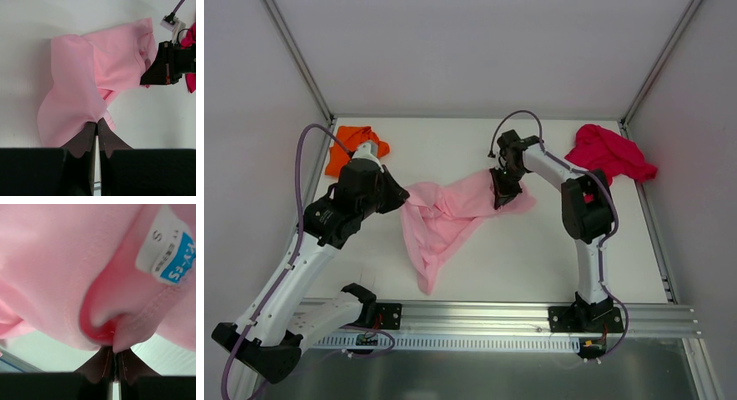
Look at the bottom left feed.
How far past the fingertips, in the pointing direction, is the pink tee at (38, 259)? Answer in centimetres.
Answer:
Approximately 2.9 centimetres.
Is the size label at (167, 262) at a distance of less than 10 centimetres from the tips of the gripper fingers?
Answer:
yep
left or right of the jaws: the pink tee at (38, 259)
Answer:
Left, as far as I can tell.
